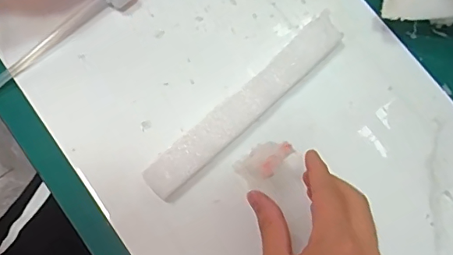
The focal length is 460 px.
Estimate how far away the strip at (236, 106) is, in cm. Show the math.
Endpoints: (151, 189), (335, 26)
Actual size ≈ 20.2 cm
Apparent size = √((335 - 151)² + (189 - 26)²) = 246 px
Distance = focal length · actual size / apparent size = 460 · 20.2 / 246 = 37.8 cm
